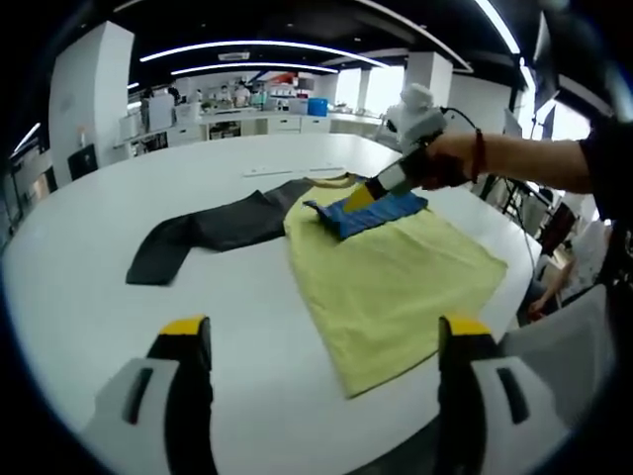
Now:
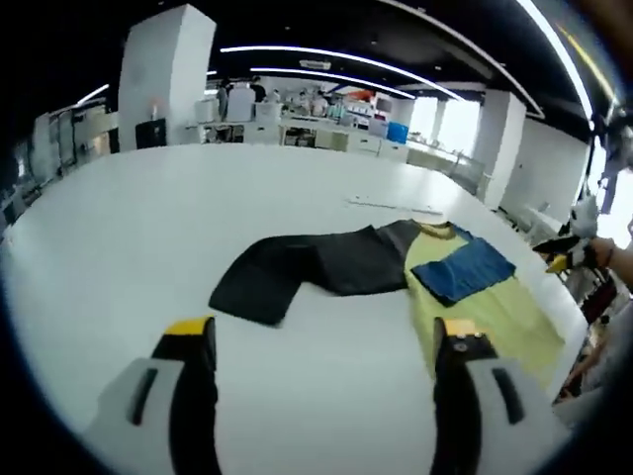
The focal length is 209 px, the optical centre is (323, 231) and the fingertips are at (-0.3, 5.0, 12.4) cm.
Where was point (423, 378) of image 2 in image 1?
[299, 311]
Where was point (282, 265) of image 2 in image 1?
[173, 238]
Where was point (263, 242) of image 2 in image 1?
[164, 224]
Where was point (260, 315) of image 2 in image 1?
[156, 279]
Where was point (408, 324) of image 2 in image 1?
[284, 264]
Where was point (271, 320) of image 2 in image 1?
[163, 281]
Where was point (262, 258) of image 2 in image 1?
[162, 237]
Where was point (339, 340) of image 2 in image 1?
[217, 286]
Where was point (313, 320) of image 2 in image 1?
[200, 274]
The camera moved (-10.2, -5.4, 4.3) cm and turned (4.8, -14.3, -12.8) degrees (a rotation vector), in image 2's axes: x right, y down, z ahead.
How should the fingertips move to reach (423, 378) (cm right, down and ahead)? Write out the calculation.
In image 1: (299, 311)
Lens distortion: too large to triangulate
Depth by eye ≈ 16.1 cm
Right of the camera ≈ 10.6 cm
Down from the camera ≈ 15.5 cm
Offset = (right, down, depth) - fingertips = (10.6, 15.5, 16.1) - (-0.3, 5.0, 12.4) = (10.9, 10.5, 3.7) cm
Between the fingers? no
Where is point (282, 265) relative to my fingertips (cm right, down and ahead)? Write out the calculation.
In image 1: (173, 238)
Lens distortion: too large to triangulate
Depth by eye ≈ 27.0 cm
Right of the camera = (x - centre x) * depth / focal length = (282 - 323) * 27.0 / 209 = -5.3 cm
Down from the camera = (y - centre y) * depth / focal length = (265 - 231) * 27.0 / 209 = 4.4 cm
Offset = (right, down, depth) - fingertips = (-5.3, 4.4, 27.0) - (-0.3, 5.0, 12.4) = (-5.0, -0.6, 14.6) cm
Between the fingers? no
